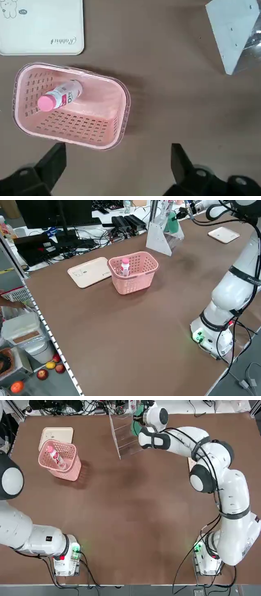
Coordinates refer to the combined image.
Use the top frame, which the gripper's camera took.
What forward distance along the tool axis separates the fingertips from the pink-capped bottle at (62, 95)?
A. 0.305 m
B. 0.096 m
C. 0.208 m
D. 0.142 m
A. 0.305 m
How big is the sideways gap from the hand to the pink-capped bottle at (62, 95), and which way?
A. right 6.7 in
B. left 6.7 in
B. left 6.7 in
